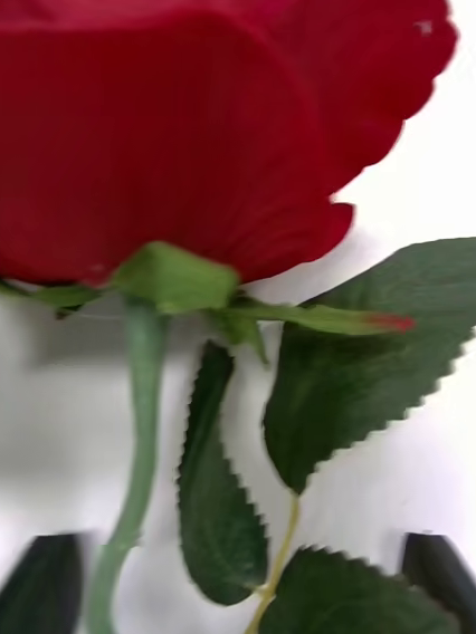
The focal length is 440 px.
* **3D distance between point (x=421, y=155) and point (x=29, y=518):** 135 mm
* **3D dist point (x=390, y=491) to point (x=159, y=562):** 62 mm
* **point (x=464, y=469) camera range:** 117 mm
* **depth of point (x=29, y=518):** 100 mm
* **point (x=464, y=469) → point (x=219, y=424) length:** 69 mm
